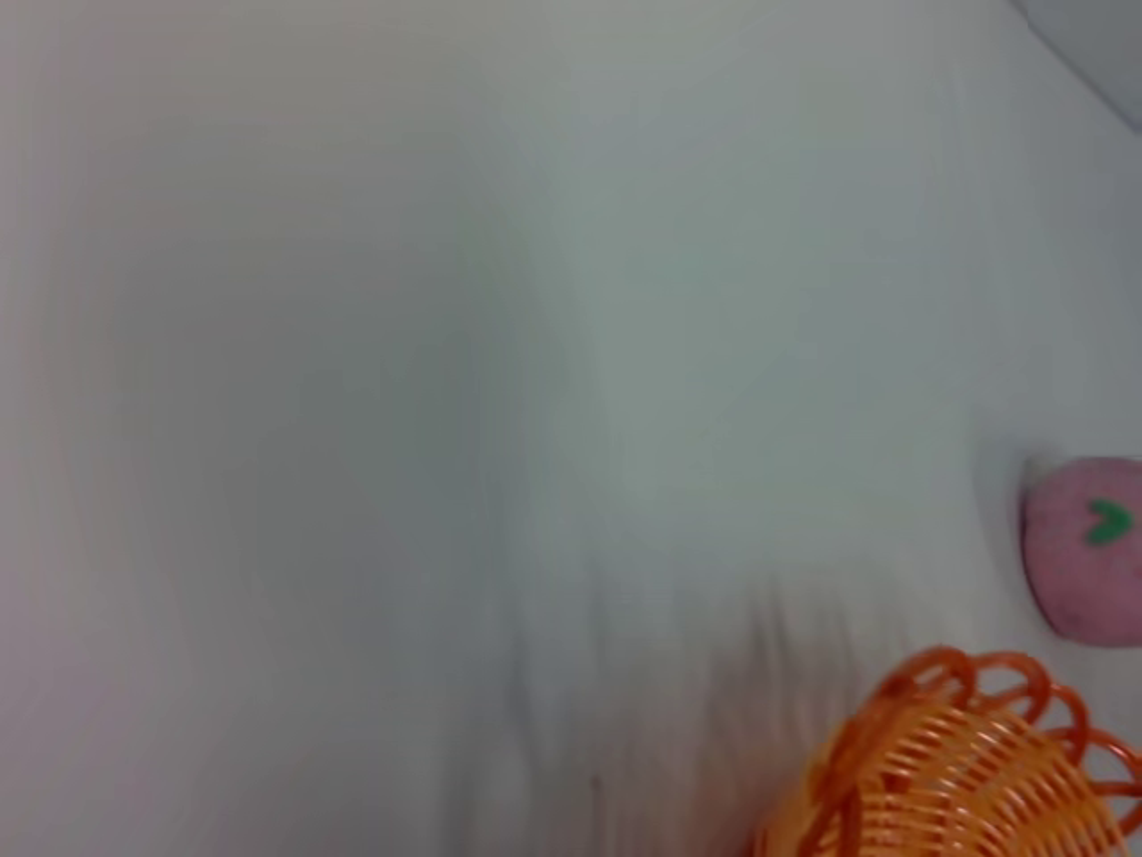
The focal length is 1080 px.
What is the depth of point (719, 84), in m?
0.289
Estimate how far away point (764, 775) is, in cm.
22.5
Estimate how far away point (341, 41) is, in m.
0.195
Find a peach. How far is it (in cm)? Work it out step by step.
Location: (1091, 568)
Endpoints: (1079, 457), (1079, 641)
Apparent size = 641 - 457 = 184 px
Real size ≈ 5.7 cm
Depth = focal length · real size / apparent size = 1080 · 5.7 / 184 = 33.5 cm
